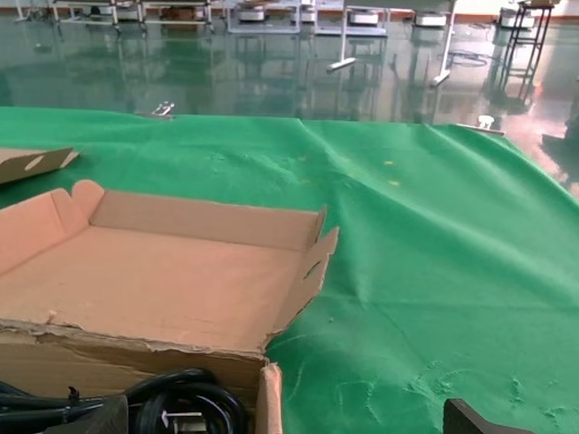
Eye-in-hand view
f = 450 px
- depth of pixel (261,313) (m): 0.324
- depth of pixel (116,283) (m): 0.347
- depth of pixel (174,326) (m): 0.297
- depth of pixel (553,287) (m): 0.388
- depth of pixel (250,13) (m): 4.871
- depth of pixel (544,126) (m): 2.678
